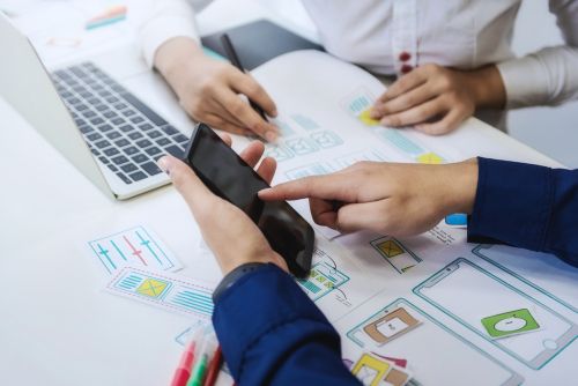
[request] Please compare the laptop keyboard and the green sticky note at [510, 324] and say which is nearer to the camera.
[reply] the green sticky note
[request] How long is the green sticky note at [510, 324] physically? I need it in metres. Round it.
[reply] 0.05 m
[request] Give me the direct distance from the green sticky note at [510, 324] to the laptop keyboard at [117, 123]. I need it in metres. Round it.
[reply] 0.53 m
